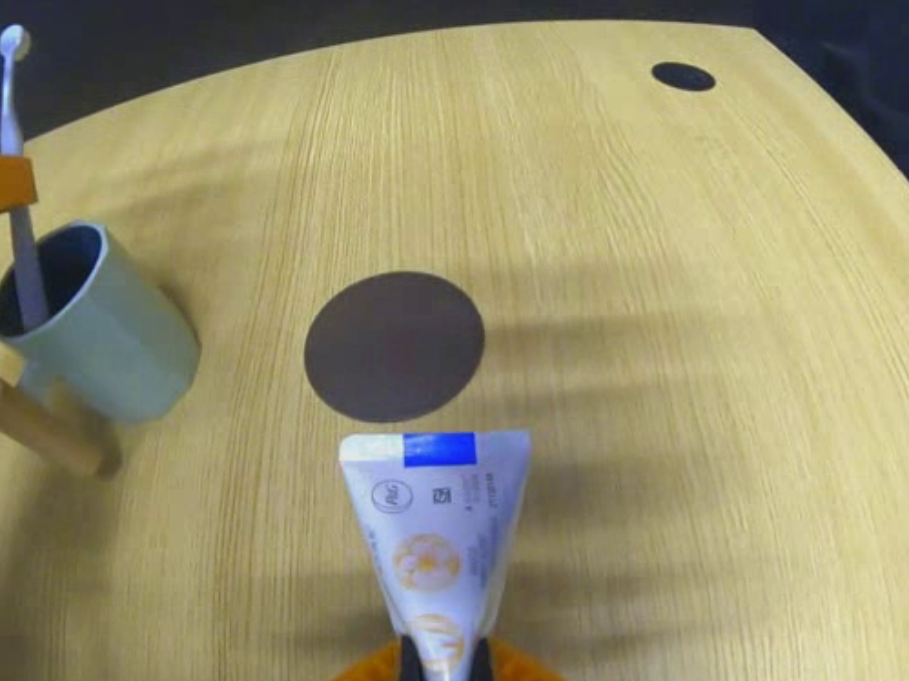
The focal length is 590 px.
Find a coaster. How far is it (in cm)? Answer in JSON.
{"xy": [394, 346], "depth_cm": 28.4}
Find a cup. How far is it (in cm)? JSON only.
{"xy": [93, 325], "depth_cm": 22.0}
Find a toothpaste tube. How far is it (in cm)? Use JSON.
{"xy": [436, 532], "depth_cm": 13.4}
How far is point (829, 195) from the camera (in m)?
0.293
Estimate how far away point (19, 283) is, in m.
0.208
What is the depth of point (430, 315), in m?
0.290
